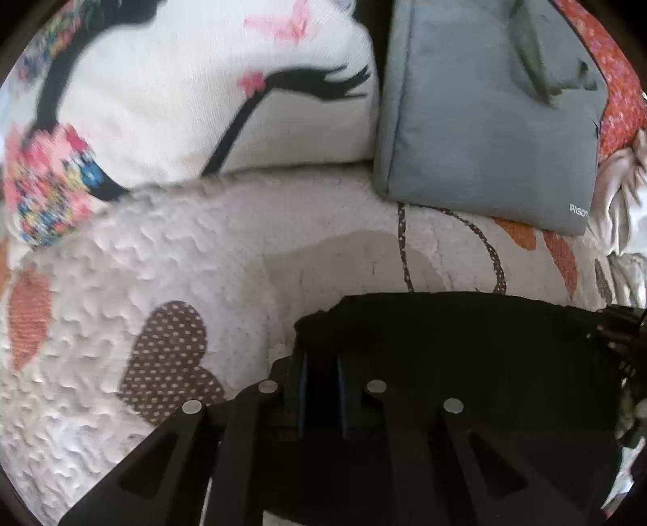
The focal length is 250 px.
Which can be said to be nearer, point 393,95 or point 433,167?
point 393,95

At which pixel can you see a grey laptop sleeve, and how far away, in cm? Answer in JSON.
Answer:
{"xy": [485, 113], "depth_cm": 13.0}

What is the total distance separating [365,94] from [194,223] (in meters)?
0.139

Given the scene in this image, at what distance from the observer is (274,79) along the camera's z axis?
103mm

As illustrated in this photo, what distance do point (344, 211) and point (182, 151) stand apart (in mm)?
113

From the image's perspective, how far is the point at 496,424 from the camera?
0.350 feet

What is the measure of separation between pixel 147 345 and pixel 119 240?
0.255 feet

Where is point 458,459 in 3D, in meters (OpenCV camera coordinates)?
(0.036, 0.050, 0.045)

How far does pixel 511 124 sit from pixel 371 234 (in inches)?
6.43

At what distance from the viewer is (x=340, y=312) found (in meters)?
0.131

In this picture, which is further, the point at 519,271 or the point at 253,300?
the point at 519,271

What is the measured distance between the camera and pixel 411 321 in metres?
0.134

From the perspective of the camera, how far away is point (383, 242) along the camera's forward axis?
160 millimetres

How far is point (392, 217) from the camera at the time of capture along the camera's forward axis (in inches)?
6.72

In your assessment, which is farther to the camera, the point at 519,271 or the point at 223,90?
the point at 519,271

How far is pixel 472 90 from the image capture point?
4.66 inches

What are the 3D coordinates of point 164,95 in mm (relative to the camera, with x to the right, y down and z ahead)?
(-83, -94, 87)

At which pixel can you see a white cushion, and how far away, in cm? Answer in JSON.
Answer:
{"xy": [194, 93], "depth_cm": 9.3}

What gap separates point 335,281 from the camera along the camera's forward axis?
0.144m
